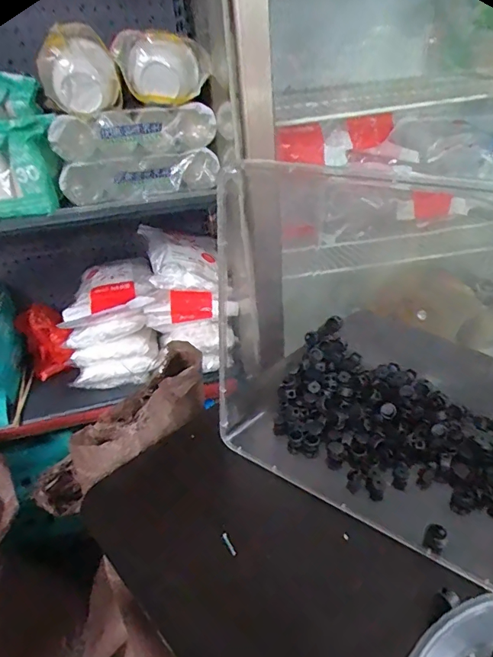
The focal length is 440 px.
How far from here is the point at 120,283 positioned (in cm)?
93.6

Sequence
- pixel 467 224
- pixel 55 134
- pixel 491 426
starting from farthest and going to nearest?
1. pixel 467 224
2. pixel 55 134
3. pixel 491 426

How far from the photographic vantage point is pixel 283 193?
0.817 meters

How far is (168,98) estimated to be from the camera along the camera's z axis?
818mm

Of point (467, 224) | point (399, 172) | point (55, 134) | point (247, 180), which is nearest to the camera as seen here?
point (247, 180)

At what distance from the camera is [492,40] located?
886mm

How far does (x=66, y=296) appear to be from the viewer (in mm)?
1213

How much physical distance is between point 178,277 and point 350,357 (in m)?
0.477

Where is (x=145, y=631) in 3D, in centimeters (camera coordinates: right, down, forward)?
(-13.2, 39.6, 57.6)

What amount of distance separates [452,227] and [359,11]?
0.550 metres

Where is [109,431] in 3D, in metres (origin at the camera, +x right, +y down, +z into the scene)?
(-0.162, 0.123, 0.524)

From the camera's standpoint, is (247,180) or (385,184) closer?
(247,180)

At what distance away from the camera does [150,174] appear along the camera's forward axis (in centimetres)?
80.2

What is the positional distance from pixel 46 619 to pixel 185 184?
909 mm

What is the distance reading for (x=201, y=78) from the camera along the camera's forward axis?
762mm

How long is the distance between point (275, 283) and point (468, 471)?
1.330 feet

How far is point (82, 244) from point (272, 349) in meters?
0.581

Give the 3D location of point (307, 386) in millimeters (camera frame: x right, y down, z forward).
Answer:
(72, 67, 516)

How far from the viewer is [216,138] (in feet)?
2.667

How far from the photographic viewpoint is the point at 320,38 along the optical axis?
1.046 meters

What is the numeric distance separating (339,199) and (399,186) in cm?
13.8

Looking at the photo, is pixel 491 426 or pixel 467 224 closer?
pixel 491 426

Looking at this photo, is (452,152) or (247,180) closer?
(247,180)
